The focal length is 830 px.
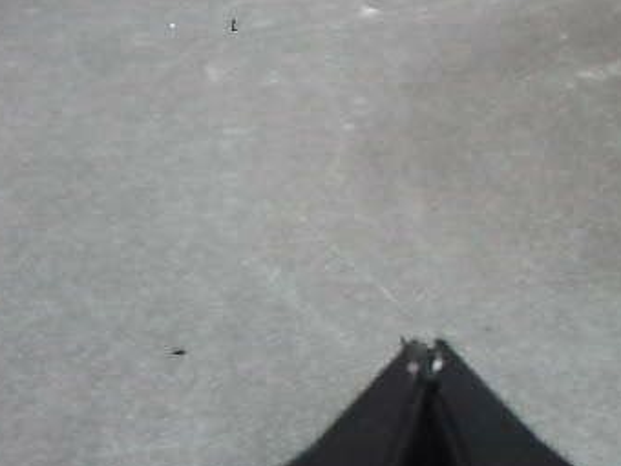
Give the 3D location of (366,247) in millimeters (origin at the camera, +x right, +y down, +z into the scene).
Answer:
(21, 6, 311)

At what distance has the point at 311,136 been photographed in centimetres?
37.6

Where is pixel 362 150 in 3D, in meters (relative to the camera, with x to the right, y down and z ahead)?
(0.023, -0.036, 0.363)

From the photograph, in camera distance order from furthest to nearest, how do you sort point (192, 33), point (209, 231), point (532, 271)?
1. point (192, 33)
2. point (209, 231)
3. point (532, 271)

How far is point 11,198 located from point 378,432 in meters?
0.286

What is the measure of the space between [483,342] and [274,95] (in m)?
0.187

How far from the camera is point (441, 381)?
4.49 inches

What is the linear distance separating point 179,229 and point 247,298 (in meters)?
0.050

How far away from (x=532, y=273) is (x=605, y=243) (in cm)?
3.4

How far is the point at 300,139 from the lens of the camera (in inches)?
14.71

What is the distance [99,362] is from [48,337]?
23 millimetres

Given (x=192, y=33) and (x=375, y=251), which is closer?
(x=375, y=251)

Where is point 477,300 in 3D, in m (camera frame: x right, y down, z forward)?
(0.058, 0.024, 0.284)

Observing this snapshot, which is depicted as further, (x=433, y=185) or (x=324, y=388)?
(x=433, y=185)

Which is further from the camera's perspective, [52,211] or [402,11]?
[402,11]

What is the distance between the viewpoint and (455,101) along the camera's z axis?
1.283 feet

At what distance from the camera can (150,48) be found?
455 mm

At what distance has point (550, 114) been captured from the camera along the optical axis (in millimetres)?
376

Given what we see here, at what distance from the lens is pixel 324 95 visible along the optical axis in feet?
1.325

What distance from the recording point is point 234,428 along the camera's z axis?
25.2 cm

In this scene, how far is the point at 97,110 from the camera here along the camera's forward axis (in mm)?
406

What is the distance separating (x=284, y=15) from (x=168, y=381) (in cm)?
27.1

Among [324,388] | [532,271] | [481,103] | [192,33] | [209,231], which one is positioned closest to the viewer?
[324,388]
